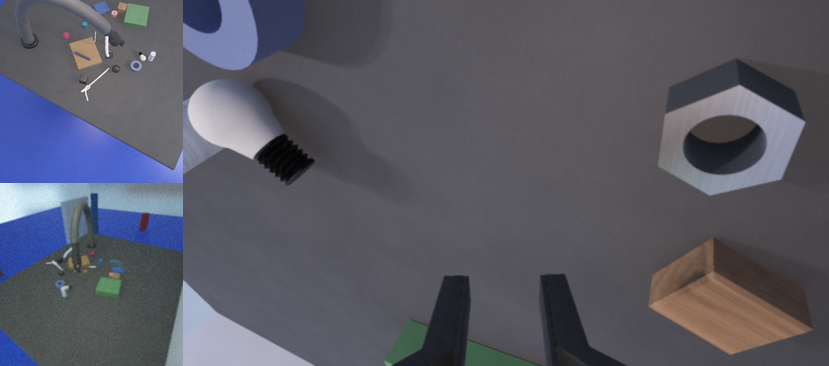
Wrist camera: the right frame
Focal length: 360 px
### What's the hand-relative offset to the bulb?
The fingertips need to go 0.103 m left, 0.028 m up and 0.061 m forward.

